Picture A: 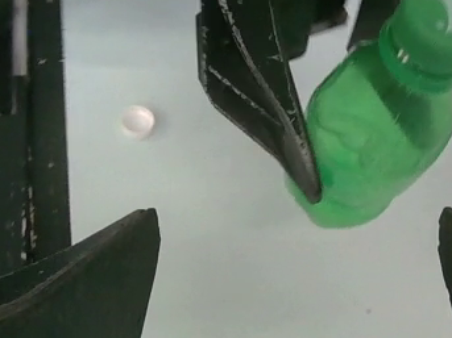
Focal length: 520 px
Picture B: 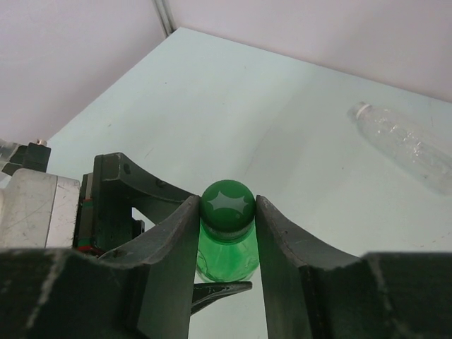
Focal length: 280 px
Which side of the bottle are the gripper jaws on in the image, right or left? left
